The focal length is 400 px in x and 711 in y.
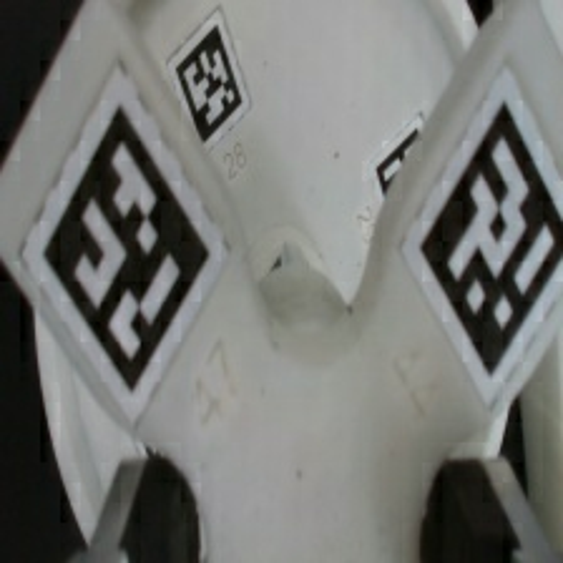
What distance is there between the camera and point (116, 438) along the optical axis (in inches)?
7.25

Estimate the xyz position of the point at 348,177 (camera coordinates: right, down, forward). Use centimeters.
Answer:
(2.8, -2.5, 17.6)

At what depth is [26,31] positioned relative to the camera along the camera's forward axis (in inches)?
6.50

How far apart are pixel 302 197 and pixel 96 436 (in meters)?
0.113

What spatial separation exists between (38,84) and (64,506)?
0.360 feet

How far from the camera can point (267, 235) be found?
144 mm

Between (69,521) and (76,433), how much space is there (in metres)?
0.034

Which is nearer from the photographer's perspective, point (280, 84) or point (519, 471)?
point (280, 84)

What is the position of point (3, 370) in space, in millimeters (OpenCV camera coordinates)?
(-128, 24, 181)

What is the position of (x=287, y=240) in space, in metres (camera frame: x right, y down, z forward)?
(0.001, -0.008, 0.142)

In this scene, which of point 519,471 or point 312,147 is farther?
point 519,471

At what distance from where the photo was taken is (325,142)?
0.176m

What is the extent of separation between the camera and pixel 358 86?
174 mm

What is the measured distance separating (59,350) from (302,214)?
109 mm

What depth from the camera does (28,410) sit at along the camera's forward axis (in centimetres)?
18.4

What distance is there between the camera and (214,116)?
0.163m

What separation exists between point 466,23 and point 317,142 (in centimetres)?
6.5

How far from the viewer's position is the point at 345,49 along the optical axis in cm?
17.2

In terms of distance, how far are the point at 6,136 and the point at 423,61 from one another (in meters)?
0.180

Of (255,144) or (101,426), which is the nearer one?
(255,144)

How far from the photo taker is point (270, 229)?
0.477 ft
